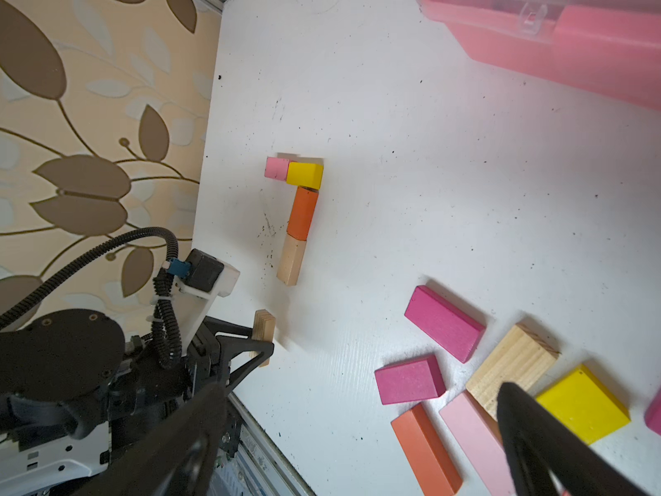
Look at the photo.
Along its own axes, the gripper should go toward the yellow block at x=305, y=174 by 6.5 centimeters left and 0.6 centimeters up.
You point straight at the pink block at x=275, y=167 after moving 11.7 centimeters left and 0.3 centimeters up.
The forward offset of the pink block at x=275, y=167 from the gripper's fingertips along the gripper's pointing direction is 33.9 centimeters.
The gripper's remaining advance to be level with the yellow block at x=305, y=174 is 28.6 centimeters.
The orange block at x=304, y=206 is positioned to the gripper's left.
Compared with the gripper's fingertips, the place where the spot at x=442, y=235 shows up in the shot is higher.
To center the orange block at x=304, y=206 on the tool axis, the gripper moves 6.6 centimeters left and 2.7 centimeters down.
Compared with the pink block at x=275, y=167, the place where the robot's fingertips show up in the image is lower.
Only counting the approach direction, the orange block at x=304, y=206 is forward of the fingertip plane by 26.7 centimeters.
